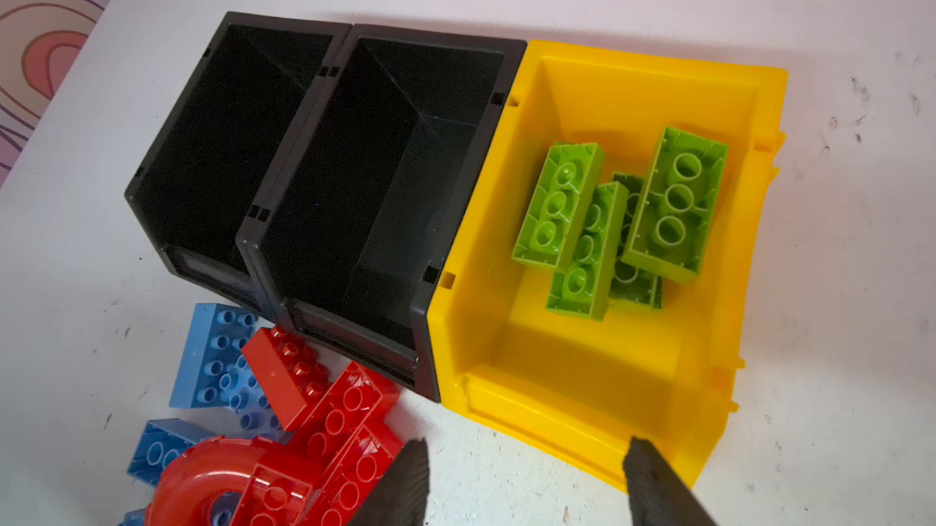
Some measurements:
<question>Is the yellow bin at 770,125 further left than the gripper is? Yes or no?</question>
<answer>No.</answer>
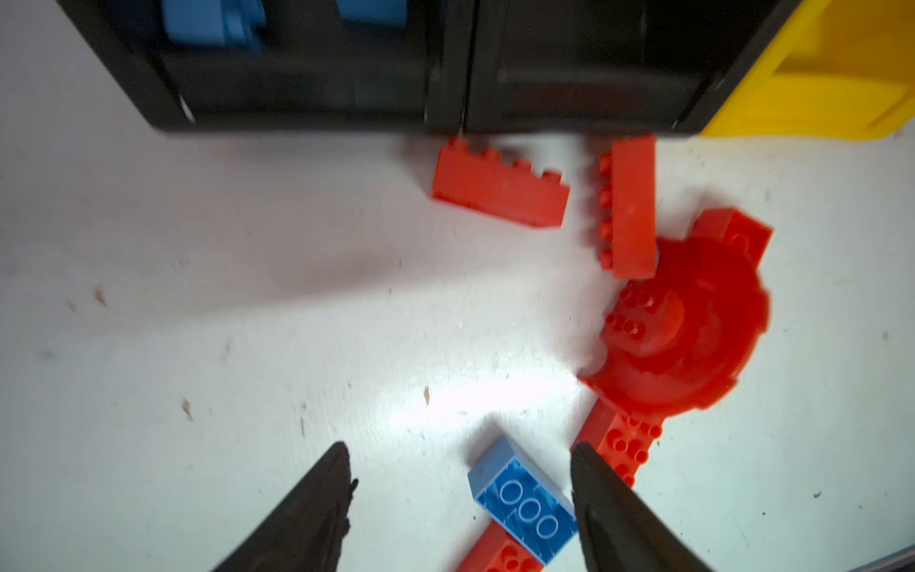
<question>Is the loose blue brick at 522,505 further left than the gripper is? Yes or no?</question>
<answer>No.</answer>
